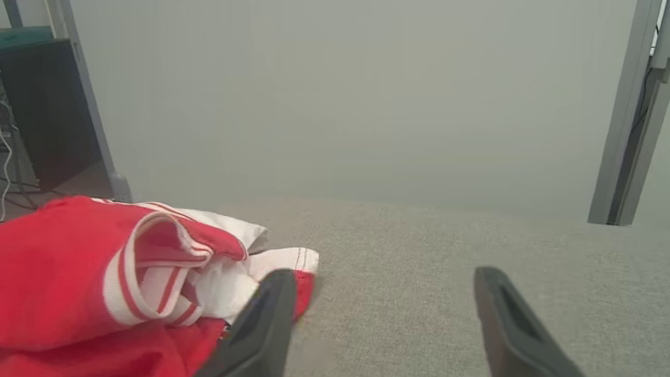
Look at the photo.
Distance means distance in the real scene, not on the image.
A straight line from the spot at pixel [448, 310] to the spot at pixel [255, 157] would be 62.6 cm long.
From the camera's viewpoint, the farther of the spot at pixel [216, 171] and the spot at pixel [389, 373] is the spot at pixel [216, 171].
The spot at pixel [66, 58] lies at a distance from the spot at pixel [389, 373] of about 169.1 cm.
From the viewpoint of this photo, the spot at pixel [668, 176] is 63.9 cm away.
From the spot at pixel [364, 18] to the spot at pixel [216, 171] it is 40.7 cm.
